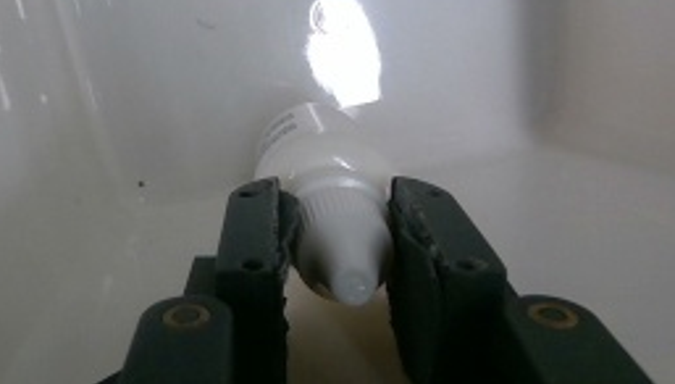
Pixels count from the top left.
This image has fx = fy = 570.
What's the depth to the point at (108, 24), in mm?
Looks like 161 mm.
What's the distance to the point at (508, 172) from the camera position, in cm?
The camera is 19.0 cm from the point at (508, 172).
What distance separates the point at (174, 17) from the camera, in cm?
Around 16.4 cm.
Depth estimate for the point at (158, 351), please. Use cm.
6.3 cm from the camera.
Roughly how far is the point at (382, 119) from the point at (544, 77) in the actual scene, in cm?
~5.6 cm
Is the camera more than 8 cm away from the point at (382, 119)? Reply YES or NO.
YES
